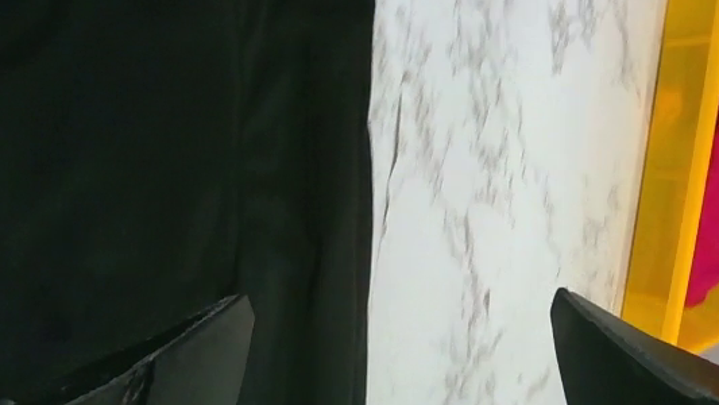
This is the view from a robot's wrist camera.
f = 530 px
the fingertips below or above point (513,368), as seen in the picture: above
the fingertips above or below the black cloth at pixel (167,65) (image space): below
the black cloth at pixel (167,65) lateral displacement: 10 cm left
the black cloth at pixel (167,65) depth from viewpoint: 22 cm
